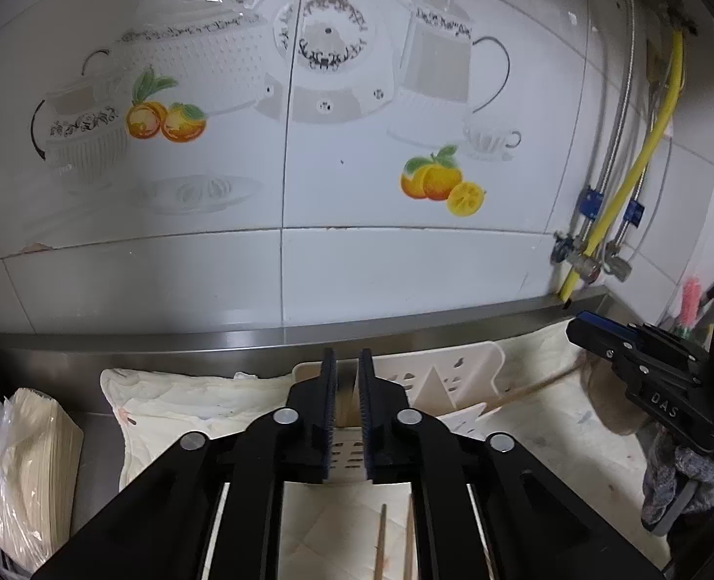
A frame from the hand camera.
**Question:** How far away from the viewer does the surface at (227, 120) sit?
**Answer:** The depth is 0.176 metres.

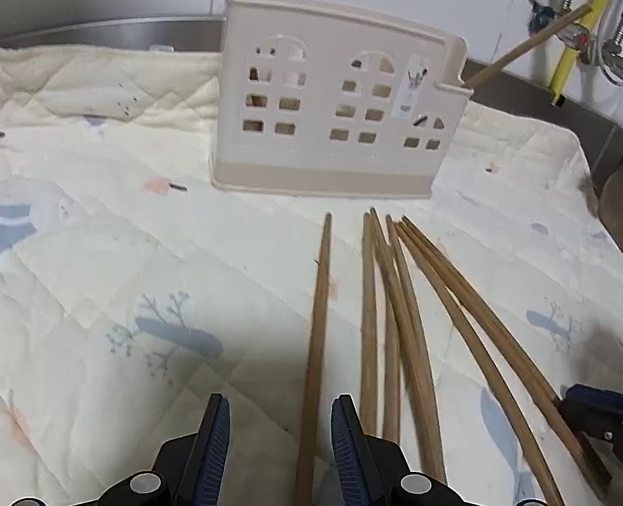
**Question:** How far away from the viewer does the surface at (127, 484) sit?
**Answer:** The depth is 0.068 metres.

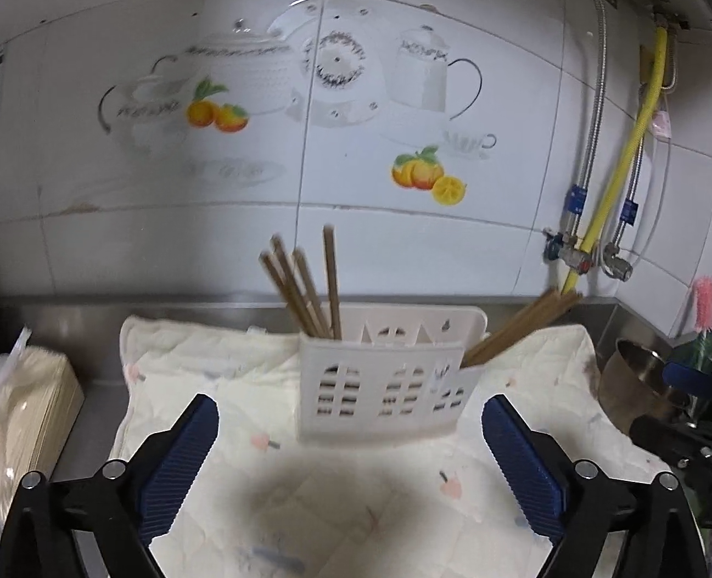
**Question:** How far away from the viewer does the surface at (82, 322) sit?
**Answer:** The depth is 0.313 metres.

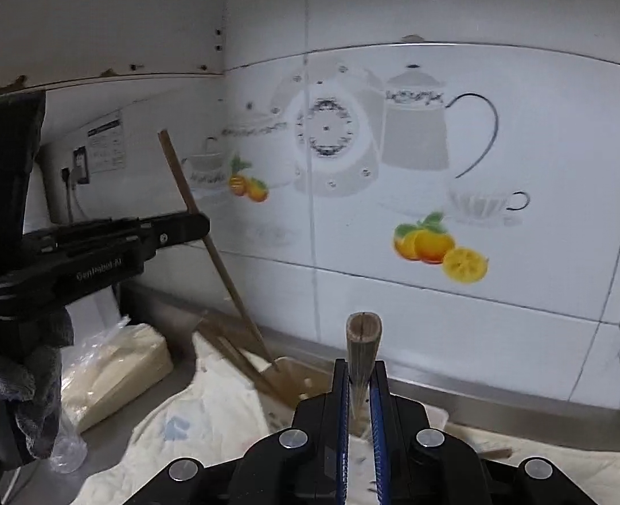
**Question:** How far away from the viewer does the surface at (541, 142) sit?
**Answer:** The depth is 0.248 metres.

